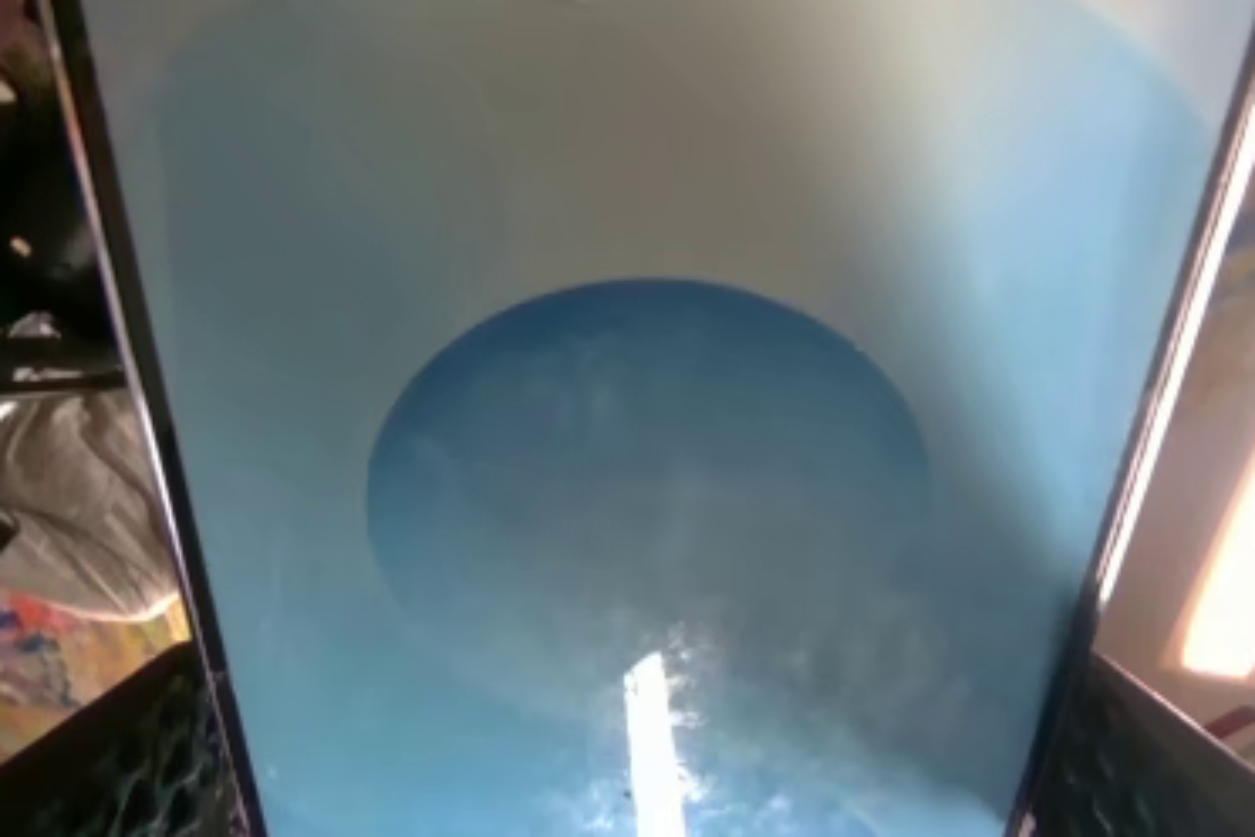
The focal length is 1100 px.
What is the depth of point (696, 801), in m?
0.089
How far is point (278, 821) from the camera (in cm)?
9.0
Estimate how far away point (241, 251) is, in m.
0.067
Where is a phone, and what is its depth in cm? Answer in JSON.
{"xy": [662, 160], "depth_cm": 6.5}
